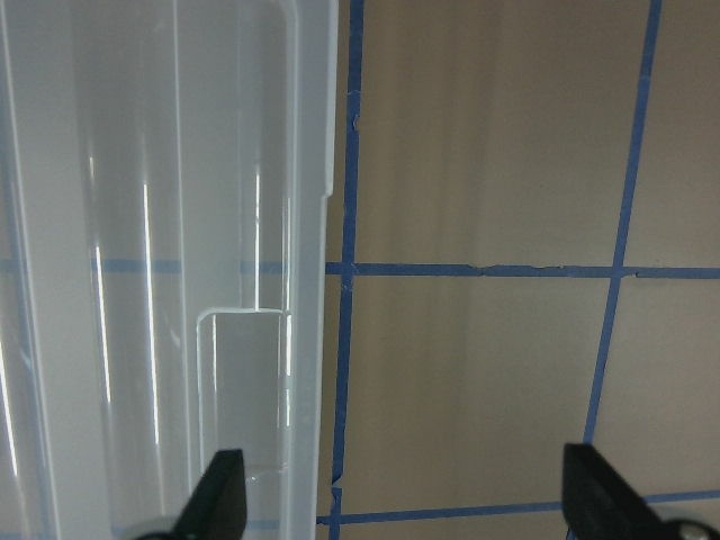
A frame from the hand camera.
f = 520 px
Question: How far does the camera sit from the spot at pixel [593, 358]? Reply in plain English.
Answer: 48 cm from the camera.

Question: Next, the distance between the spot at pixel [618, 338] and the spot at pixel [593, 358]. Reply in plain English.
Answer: About 3 cm apart.

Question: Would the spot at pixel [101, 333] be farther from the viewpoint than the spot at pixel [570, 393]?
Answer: No.

